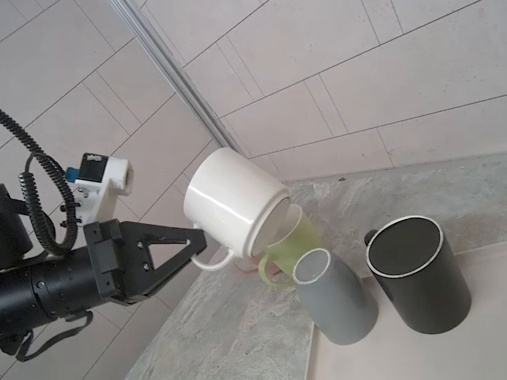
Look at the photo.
Question: Is the black mug @ (413, 266) too wide relative to a 0.03 m gripper opening? Answer in JSON.
Answer: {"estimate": true}

Question: Quick one: in the image, is the light green mug @ (300, 236) right of the black mug @ (413, 266) or left of it? Answer in JSON.
Answer: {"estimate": "left"}

Question: From the camera's view, compared with the black mug @ (413, 266), is the white mug @ (235, 204) right or left? Answer in JSON.
Answer: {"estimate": "left"}

Question: With respect to the camera, is the white mug @ (235, 204) moved farther or closer when it's brought to the light green mug @ (300, 236)? Answer in JSON.
Answer: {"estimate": "farther"}

Question: Does the light green mug @ (300, 236) lie closer to the camera than the black mug @ (413, 266), or farther from it? Answer in JSON.
Answer: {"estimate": "farther"}

